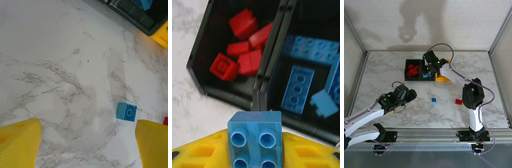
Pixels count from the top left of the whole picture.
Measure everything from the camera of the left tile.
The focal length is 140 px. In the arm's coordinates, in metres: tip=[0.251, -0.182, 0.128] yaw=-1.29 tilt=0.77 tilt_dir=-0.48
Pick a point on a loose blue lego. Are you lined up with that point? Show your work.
Loose blue lego: pixel (126, 112)
Where the gripper would land if lowered straight down: (41, 104)
Gap right in the image ≈ 0.148 m
Gap up in the image ≈ -0.020 m
Image right, in the arm's axes = (cos(yaw), sin(yaw)) = (cos(-1.29), sin(-1.29)) = (0.277, -0.961)
Image up, in the arm's axes = (-sin(yaw), cos(yaw)) = (0.961, 0.277)
Move = gap right × image right + gap up × image up = 0.148 × (0.277, -0.961) + (-0.020) × (0.961, 0.277) = (0.022, -0.148) m
Target = tip + move = (0.251, -0.182) + (0.022, -0.148) = (0.273, -0.330) m
Length of the move = √(0.022² + (-0.148)²) = 0.150 m
Lined up (within 0.02 m)? 0.150 ≥ 0.02, so no
